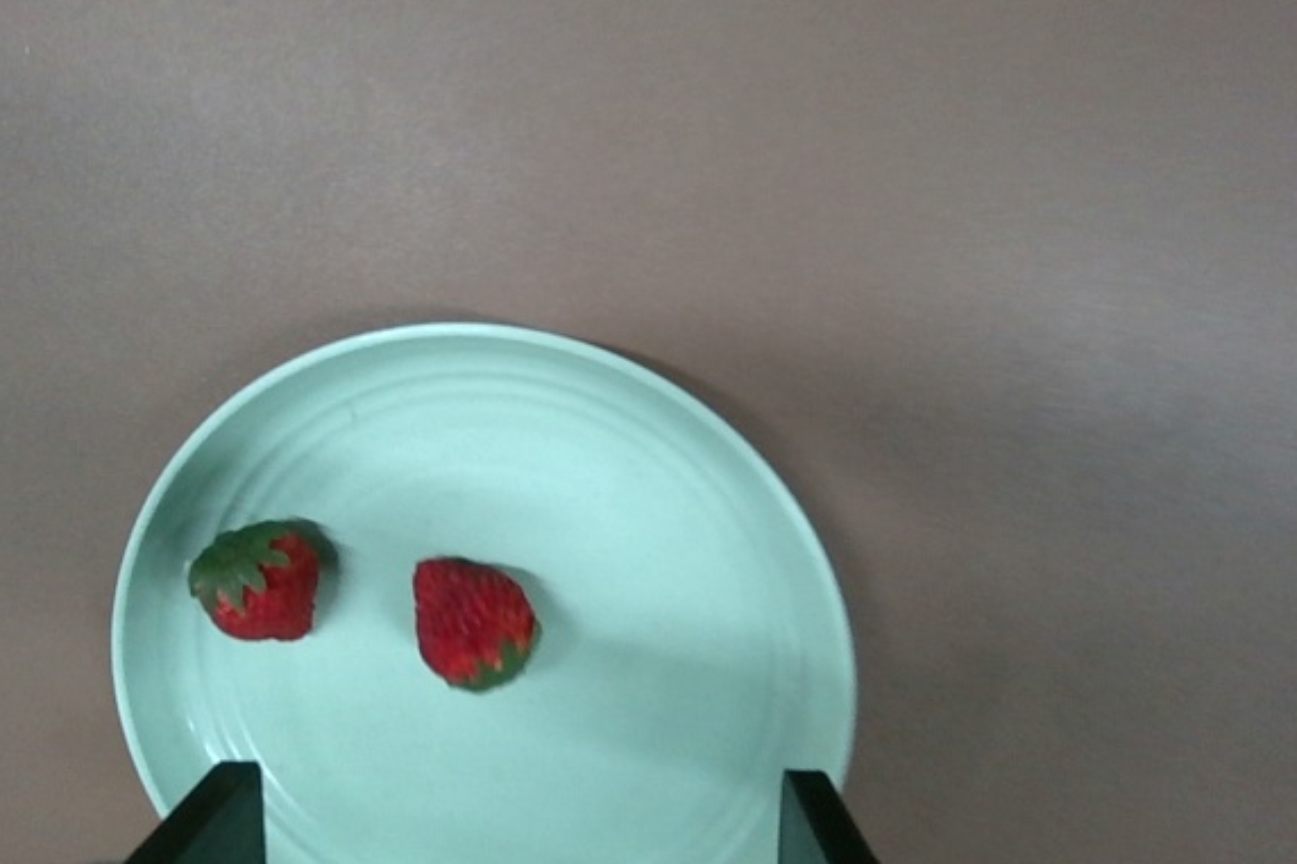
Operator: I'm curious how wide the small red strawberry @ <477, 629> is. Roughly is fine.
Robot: Somewhere near 3 centimeters.
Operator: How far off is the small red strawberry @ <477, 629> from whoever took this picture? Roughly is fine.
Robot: Around 22 centimeters.
